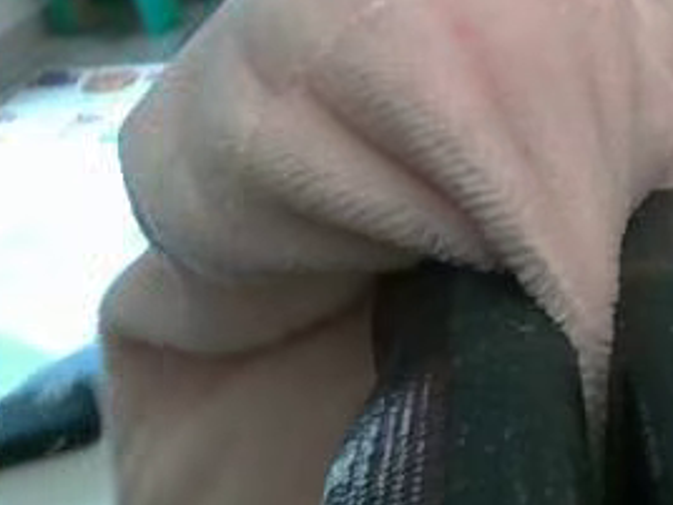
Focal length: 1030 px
Depth estimate for pixel 591,96, please.
1) 152 millimeters 2) 76 millimeters
2)

What is the depth value of pixel 453,365?
1) 64 millimeters 2) 104 millimeters
1)

Calculate the distance from pixel 164,217 to pixel 425,249.
1) 3 millimeters 2) 7 millimeters 3) 15 millimeters 4) 30 millimeters
4)

Using depth, how far is pixel 453,365 from pixel 591,96?
1) 13 millimeters 2) 26 millimeters
2)

Depth-wise, pixel 254,358 or pixel 207,192: which comes first?
1) pixel 207,192 2) pixel 254,358
1)

farther from camera: pixel 425,249 or pixel 164,217?
1) pixel 164,217 2) pixel 425,249
1)

